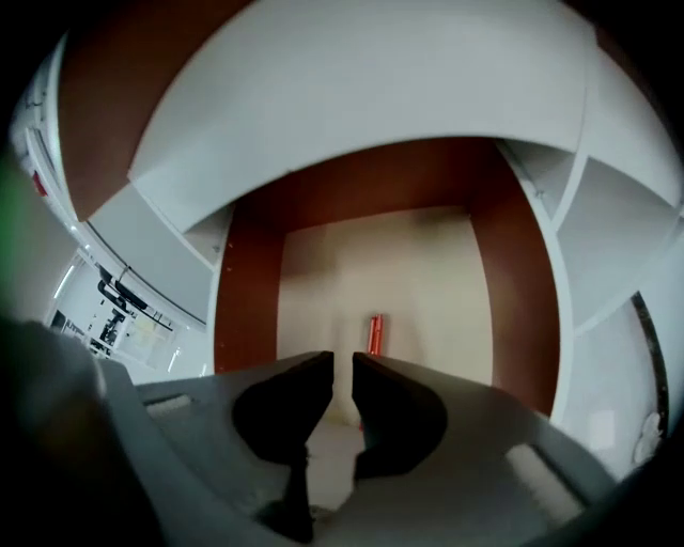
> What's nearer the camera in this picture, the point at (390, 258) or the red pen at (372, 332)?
the red pen at (372, 332)
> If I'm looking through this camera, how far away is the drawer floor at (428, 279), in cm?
17.8 centimetres
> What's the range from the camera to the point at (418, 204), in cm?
19.2 centimetres
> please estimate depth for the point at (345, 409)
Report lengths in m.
0.159 metres
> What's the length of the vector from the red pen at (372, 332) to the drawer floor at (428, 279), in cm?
9.0 centimetres
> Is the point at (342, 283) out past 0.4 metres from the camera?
no
